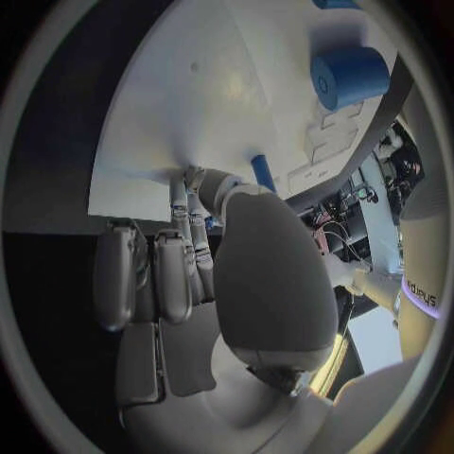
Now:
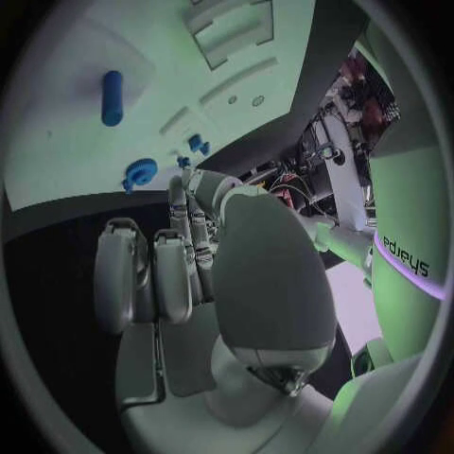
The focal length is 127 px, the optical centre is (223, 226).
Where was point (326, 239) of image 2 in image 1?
[362, 284]
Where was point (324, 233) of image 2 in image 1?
[360, 278]
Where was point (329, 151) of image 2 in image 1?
[364, 192]
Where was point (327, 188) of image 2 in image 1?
[362, 230]
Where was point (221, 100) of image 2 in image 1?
[300, 173]
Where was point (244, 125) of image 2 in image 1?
[305, 185]
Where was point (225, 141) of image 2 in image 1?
[288, 195]
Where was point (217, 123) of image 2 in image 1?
[290, 185]
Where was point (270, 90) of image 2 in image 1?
[331, 164]
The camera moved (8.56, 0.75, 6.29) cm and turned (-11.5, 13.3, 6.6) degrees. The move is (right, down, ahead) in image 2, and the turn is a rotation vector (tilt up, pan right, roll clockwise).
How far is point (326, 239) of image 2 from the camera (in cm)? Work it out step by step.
Same point in image 1: (362, 284)
Lens distortion: too large to triangulate
Depth: about 39.9 cm
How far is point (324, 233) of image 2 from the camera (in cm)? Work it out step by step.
Same point in image 1: (360, 278)
Lens distortion: too large to triangulate
Depth: about 40.4 cm
